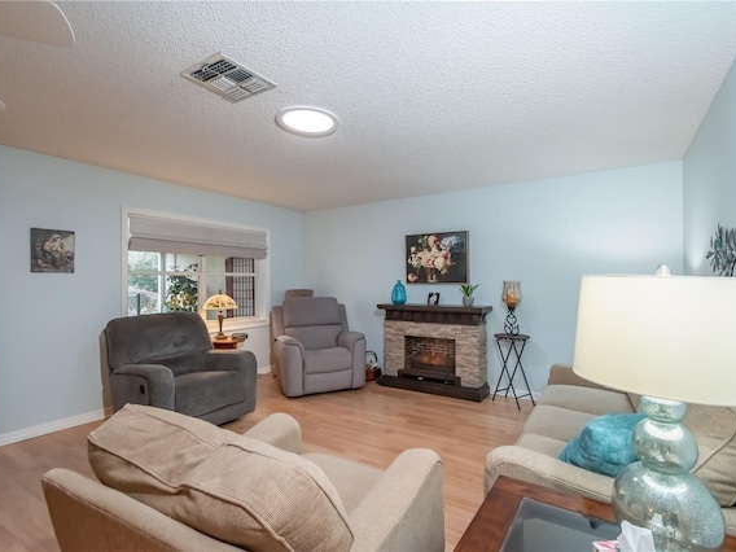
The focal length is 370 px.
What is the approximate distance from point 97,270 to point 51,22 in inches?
115

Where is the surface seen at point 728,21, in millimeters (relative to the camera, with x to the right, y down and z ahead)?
(1448, -1021, 1445)

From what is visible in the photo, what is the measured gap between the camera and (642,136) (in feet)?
8.59

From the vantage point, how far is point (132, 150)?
9.71ft

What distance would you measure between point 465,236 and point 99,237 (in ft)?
11.8

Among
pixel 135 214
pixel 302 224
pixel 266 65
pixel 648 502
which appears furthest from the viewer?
pixel 302 224

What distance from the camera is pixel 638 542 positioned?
78 centimetres

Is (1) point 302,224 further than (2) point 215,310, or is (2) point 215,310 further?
(1) point 302,224

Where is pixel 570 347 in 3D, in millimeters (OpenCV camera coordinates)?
(1981, 700, 3561)

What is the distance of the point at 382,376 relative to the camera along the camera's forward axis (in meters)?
4.38

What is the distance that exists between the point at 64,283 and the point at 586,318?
388 cm

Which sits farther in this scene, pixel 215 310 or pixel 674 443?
pixel 215 310

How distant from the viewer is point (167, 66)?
1.81 metres

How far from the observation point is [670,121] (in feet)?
7.75

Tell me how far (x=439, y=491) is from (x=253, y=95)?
209 cm

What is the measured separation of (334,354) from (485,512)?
311cm

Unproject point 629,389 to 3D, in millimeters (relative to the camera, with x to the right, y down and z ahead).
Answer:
(586, 254, 815)

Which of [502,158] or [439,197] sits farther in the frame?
[439,197]

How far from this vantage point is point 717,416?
1.12m

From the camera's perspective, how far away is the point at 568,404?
87.8 inches

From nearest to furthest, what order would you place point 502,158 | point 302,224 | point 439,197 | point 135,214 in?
point 502,158, point 135,214, point 439,197, point 302,224

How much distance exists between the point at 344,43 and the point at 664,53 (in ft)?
4.77

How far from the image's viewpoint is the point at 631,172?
131 inches
